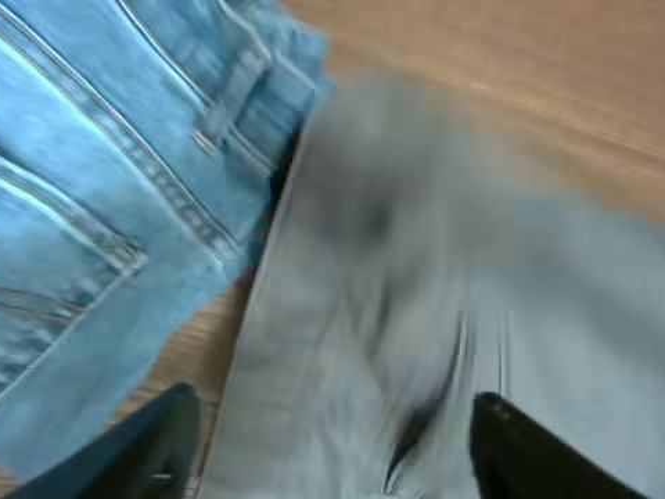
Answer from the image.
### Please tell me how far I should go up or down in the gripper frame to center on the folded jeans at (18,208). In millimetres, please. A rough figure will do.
up 8mm

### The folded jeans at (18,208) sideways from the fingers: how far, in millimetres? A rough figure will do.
left 128mm

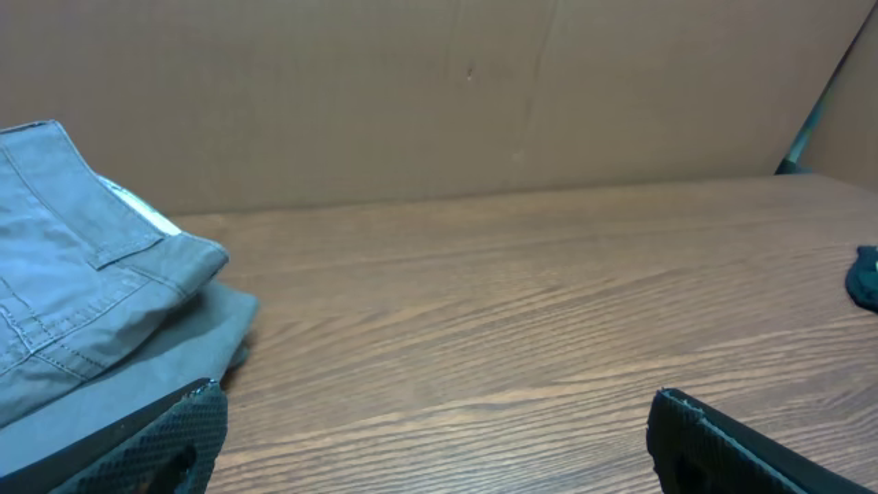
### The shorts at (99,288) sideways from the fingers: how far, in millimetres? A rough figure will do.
left 196mm

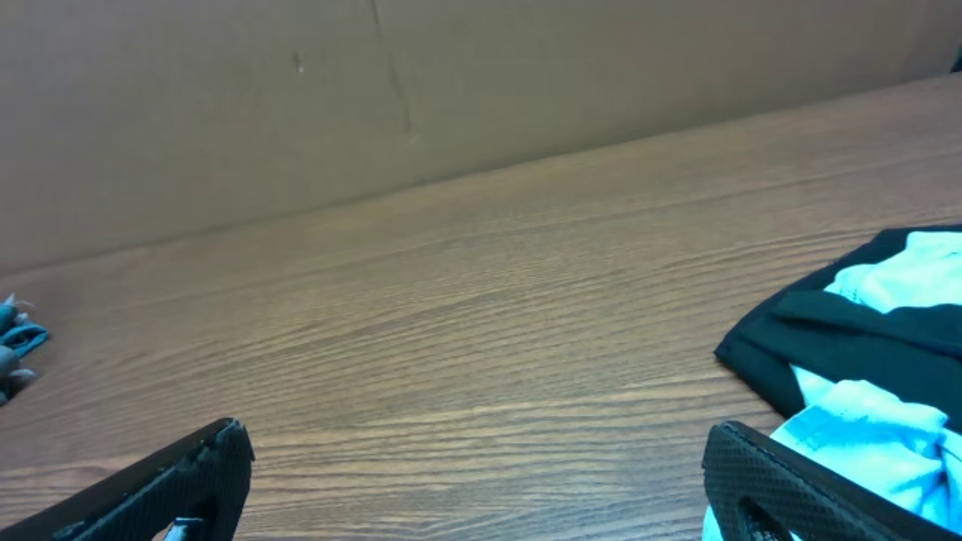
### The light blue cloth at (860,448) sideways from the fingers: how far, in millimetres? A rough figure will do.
right 166mm

